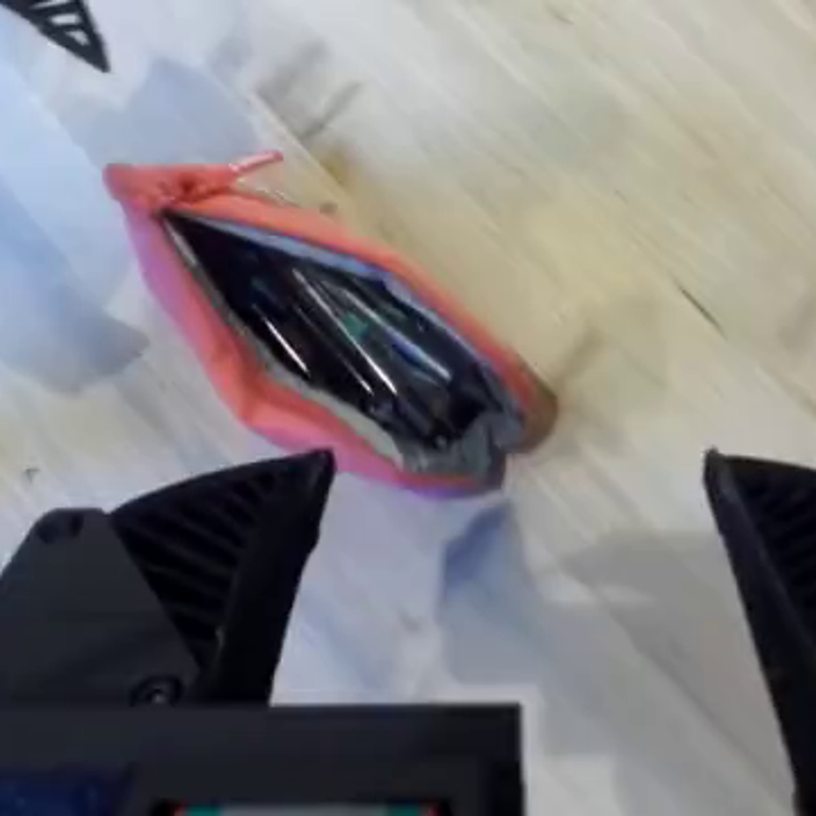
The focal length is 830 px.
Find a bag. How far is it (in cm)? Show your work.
Location: (357, 366)
Opposite edges: (235, 411), (374, 244)
Span in pixels = √((374 − 235)² + (411 − 244)²) = 217 px
True span ≈ 9.4 cm
Depth = focal length × true span ÷ span in pixels = 830 × 9.4 ÷ 217 = 36.0 cm
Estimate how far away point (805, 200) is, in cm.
41.3
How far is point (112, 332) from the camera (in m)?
0.45
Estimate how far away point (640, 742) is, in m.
0.39
